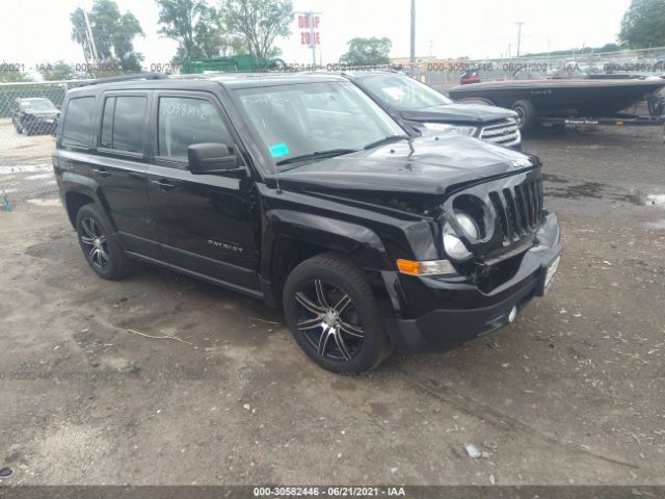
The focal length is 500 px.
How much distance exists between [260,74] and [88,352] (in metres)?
2.60

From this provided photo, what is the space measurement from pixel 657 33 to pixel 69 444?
186 ft

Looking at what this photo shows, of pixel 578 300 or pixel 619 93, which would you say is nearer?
pixel 578 300

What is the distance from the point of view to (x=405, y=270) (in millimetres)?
2717

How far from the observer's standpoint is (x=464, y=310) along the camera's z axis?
8.91 feet

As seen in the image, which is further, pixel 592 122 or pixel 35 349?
pixel 592 122

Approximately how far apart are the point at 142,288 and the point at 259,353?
75.0 inches

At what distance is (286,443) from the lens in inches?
109

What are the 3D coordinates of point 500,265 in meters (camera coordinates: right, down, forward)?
(0.96, 0.09, 2.87)

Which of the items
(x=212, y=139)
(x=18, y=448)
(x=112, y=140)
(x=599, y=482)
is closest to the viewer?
(x=599, y=482)

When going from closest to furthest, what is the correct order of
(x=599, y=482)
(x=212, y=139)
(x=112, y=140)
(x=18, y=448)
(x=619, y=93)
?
(x=599, y=482), (x=18, y=448), (x=212, y=139), (x=112, y=140), (x=619, y=93)

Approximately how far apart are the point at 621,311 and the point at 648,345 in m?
0.51

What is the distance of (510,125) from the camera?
7723 mm

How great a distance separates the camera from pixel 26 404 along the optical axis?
325 centimetres

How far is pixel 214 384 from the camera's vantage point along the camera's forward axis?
11.0 feet

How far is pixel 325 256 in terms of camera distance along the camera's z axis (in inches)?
122

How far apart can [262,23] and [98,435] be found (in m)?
42.3

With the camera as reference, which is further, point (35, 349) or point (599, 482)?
point (35, 349)

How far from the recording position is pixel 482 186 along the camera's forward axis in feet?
9.58

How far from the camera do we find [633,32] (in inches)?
1914

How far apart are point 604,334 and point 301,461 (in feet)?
7.89

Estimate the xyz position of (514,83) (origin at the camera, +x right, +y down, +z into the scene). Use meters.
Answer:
(4.25, -3.87, 11.72)

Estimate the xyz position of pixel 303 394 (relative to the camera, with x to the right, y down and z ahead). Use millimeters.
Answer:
(-181, 917, 3178)
